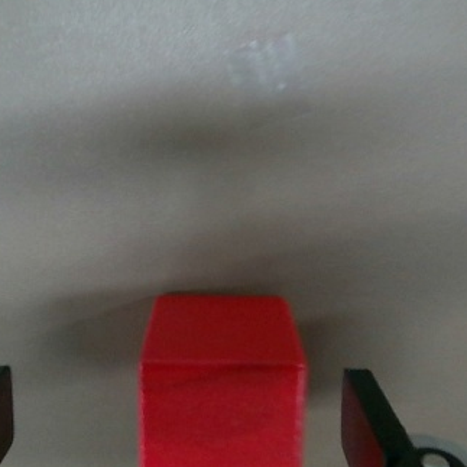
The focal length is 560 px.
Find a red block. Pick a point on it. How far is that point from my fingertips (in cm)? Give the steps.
Where the fingertips would meet: at (178, 381), depth ~ 16.4 cm
Red block: at (224, 362), depth ~ 15.2 cm
Forward = object depth - fingertip depth = 15.2 - 16.4 = -1.2 cm
Right of the fingertips ~ 1.3 cm
Down from the fingertips ~ -1.0 cm
Distance = sqrt(forward**2 + right**2 + down**2) = sqrt((-1.2)**2 + 1.3**2 + (-1.0)**2) = 2.0 cm
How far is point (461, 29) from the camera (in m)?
0.18
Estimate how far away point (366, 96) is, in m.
0.19
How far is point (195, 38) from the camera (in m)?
0.18
